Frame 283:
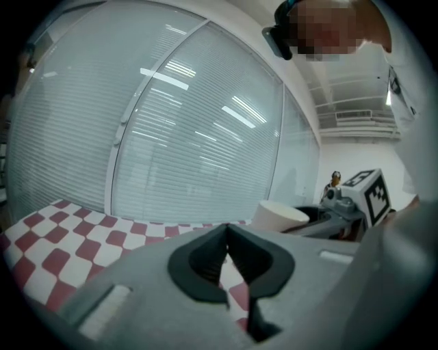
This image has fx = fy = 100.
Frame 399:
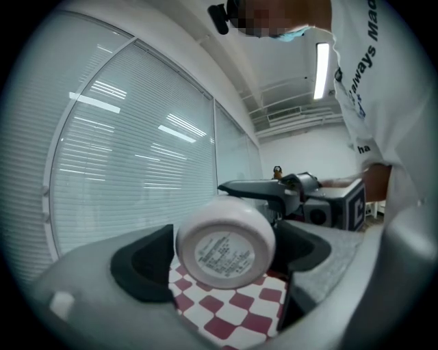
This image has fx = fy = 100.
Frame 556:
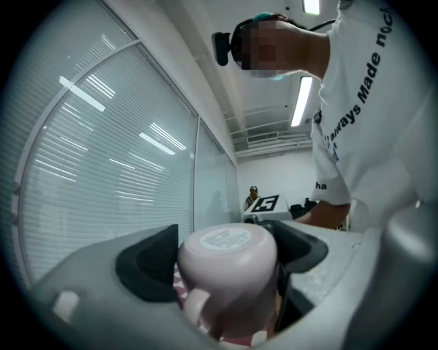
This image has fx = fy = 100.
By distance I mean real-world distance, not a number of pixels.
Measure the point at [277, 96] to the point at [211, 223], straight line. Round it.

Approximately 304 cm

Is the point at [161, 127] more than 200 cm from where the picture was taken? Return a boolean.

False

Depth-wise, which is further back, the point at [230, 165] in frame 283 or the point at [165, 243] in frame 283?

The point at [230, 165] in frame 283

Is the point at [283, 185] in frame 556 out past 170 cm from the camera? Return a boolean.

True

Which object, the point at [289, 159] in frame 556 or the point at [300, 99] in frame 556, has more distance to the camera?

The point at [289, 159] in frame 556

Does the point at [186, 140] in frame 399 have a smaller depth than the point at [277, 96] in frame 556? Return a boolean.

True

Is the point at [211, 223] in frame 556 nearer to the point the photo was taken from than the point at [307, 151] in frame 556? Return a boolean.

True

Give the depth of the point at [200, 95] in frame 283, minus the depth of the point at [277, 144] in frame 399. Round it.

-258 cm

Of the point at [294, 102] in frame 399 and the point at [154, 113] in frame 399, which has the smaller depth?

The point at [154, 113] in frame 399

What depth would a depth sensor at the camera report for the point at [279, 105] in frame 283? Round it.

Approximately 94 cm

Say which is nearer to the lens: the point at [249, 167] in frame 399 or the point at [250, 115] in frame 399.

The point at [249, 167] in frame 399

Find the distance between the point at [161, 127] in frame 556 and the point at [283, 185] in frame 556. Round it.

Approximately 346 cm

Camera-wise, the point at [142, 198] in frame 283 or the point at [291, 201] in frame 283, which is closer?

The point at [142, 198] in frame 283

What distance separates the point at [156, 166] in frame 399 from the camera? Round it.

Approximately 55 cm

